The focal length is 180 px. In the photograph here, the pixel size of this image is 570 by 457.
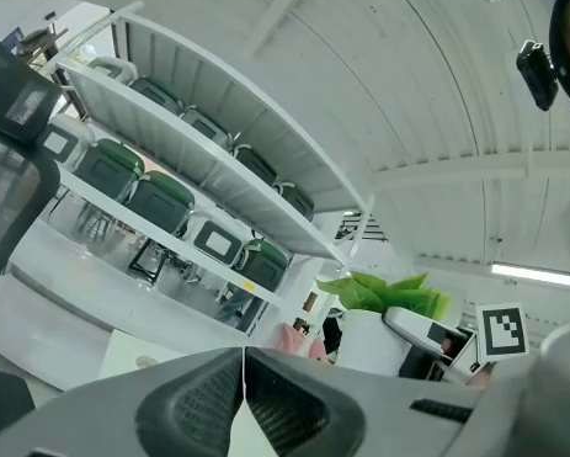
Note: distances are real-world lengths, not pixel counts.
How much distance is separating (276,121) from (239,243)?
0.736 metres

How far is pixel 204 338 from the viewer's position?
89.0 centimetres

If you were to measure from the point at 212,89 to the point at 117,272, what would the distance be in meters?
1.312

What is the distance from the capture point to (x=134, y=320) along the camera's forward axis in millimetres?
582

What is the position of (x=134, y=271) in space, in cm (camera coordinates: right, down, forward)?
(-222.9, 60.9, 218.0)

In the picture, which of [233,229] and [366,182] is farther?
[366,182]

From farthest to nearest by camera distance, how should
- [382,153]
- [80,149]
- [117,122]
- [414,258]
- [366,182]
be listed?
[414,258], [366,182], [382,153], [117,122], [80,149]

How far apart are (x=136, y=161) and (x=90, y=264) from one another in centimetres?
67.4

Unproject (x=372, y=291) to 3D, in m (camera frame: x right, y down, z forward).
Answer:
(0.132, 0.089, 0.265)

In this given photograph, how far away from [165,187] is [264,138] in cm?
73.9

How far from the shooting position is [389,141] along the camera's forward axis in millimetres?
1959

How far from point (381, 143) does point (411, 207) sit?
3.679ft

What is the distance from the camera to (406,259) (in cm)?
330.5

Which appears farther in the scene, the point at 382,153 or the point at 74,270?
the point at 382,153

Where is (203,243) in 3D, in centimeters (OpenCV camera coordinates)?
(-39.1, 6.7, 84.6)

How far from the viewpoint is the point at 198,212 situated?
2.834 ft

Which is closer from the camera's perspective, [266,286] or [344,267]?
[266,286]

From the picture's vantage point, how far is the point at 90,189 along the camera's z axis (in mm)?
465

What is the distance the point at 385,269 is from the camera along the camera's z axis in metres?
4.451

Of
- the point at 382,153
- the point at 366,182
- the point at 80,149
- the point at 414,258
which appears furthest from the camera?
the point at 414,258

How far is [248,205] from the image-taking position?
1184mm

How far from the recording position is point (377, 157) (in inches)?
87.27

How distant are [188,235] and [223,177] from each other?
373 millimetres
